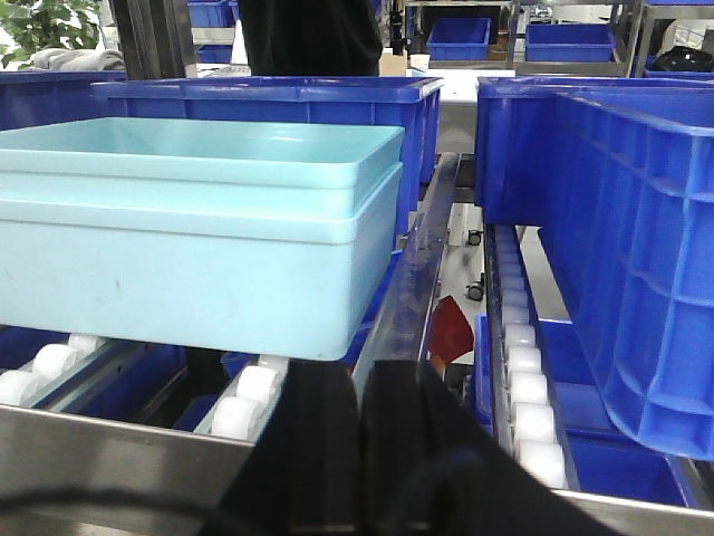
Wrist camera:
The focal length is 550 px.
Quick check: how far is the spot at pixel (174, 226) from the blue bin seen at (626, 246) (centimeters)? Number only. 26.6
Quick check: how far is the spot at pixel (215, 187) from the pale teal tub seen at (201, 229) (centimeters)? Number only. 2.8
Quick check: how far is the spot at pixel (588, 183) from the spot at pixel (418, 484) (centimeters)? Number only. 39.0
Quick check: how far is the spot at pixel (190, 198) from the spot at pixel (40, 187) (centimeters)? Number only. 10.0
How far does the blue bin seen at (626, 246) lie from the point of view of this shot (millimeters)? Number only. 317
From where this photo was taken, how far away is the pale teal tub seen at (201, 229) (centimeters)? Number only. 33.4
